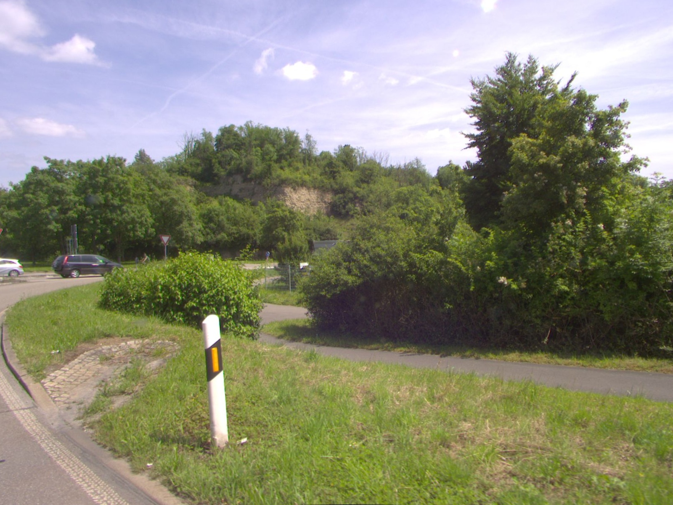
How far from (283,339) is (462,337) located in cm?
684

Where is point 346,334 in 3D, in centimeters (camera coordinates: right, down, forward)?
(39, 291, 1515)

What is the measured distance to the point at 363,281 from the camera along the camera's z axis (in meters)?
14.0

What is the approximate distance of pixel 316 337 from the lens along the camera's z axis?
49.0 ft

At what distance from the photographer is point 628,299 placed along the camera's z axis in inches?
376

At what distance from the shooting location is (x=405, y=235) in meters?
15.8

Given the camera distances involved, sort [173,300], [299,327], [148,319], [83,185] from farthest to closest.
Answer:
1. [83,185]
2. [299,327]
3. [173,300]
4. [148,319]

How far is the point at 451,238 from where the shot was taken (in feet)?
42.8

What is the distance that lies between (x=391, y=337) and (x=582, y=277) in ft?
19.4

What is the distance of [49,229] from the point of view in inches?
1947

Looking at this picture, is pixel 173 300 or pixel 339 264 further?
pixel 339 264

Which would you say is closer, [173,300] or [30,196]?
[173,300]

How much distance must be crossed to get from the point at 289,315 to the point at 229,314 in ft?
49.8

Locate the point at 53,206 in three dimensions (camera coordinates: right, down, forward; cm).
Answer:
(-3156, -489, 4725)

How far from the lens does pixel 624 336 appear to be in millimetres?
9845

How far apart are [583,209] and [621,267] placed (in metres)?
1.86

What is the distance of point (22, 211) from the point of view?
5356 cm

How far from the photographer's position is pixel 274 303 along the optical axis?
28.3 m

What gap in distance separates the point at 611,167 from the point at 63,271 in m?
34.2

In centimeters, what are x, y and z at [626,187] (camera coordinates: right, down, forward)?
(833, -179, 1162)

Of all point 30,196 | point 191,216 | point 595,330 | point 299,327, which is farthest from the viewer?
point 191,216

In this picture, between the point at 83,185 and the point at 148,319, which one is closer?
the point at 148,319

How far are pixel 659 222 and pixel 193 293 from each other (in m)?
10.6
